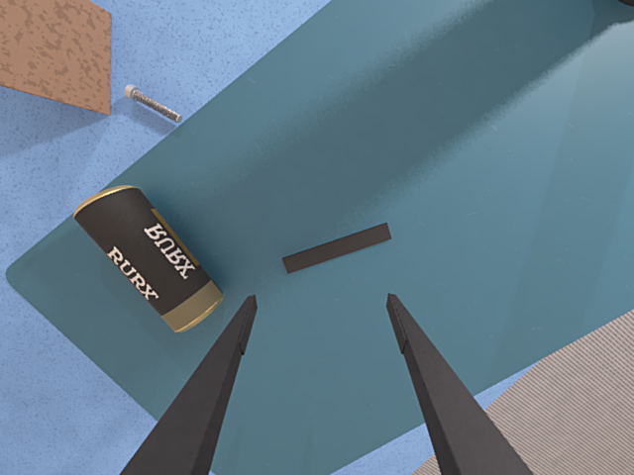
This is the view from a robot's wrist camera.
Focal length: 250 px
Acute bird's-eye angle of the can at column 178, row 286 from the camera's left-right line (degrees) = 57
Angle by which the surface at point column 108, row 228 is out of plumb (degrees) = 80
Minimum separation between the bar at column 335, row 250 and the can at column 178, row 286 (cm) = 7
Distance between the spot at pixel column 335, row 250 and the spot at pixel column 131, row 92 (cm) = 23
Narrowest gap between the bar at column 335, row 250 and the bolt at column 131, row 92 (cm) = 16
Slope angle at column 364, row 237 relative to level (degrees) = 1
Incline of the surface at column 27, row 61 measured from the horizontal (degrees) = 65
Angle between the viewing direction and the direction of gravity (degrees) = 13
